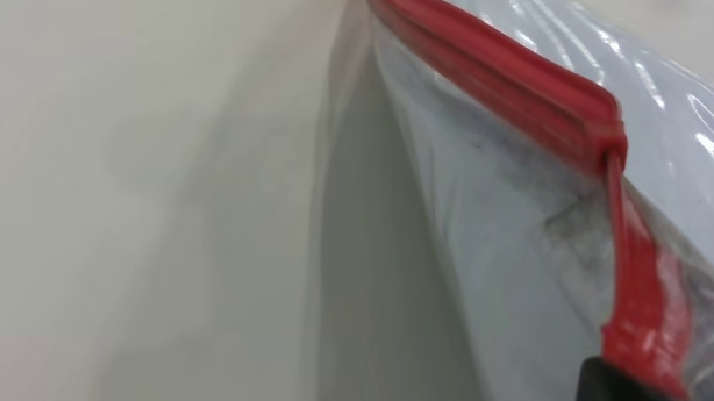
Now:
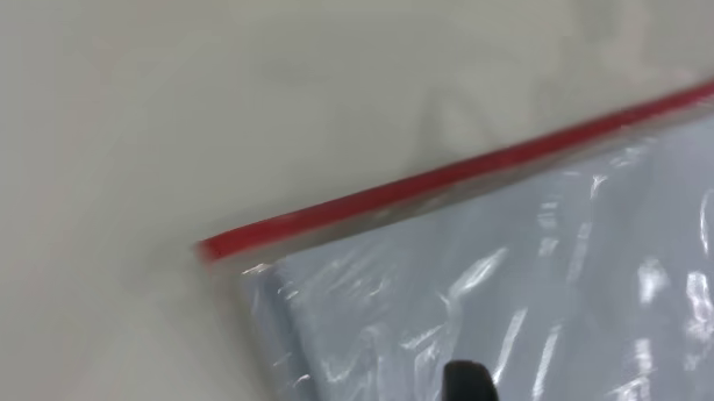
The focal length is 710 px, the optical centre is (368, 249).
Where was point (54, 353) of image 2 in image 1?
out of view
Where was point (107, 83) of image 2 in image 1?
out of view
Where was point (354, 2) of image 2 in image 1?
out of view
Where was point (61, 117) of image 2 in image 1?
out of view
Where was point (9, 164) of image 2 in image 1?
out of view
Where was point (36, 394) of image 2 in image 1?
out of view
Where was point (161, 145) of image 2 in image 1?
out of view
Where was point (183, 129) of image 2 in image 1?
out of view
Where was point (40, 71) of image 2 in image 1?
out of view
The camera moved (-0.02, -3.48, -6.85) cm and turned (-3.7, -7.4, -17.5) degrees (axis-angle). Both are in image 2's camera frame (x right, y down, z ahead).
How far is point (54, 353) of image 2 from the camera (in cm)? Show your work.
In image 1: out of view, so can't triangulate
Estimated depth ≈ 24.3 cm
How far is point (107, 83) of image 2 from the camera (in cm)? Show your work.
In image 1: out of view, so can't triangulate
Estimated depth ≈ 24.4 cm
